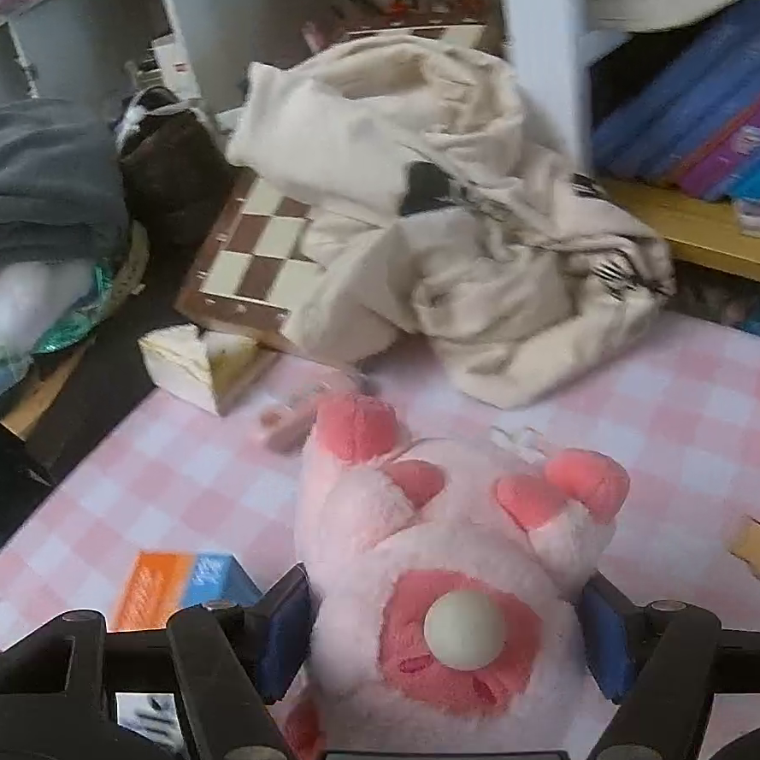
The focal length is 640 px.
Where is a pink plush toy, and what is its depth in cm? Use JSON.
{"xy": [450, 559], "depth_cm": 10.9}
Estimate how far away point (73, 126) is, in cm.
39.8
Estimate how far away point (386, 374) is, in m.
0.40
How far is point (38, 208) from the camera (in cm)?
35.5
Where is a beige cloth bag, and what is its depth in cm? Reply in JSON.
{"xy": [450, 227], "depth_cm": 34.1}
